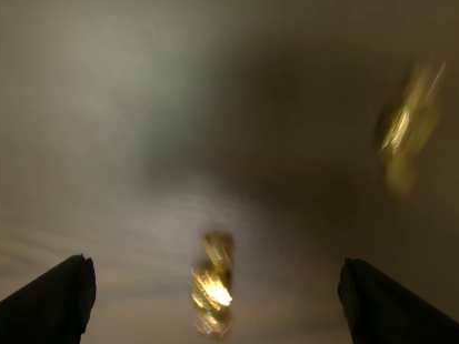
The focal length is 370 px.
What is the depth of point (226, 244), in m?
0.197
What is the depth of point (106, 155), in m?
0.190
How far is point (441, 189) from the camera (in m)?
0.190
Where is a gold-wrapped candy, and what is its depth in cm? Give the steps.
Pixel: (212, 297)
Opposite edges: (193, 284), (230, 285)
Size in the image = √((230 - 193)² + (285 - 284)²) = 37 px
Physical size ≈ 2.1 cm
Depth = focal length × physical size / size in the image = 370 × 2.1 / 37 = 21.0 cm
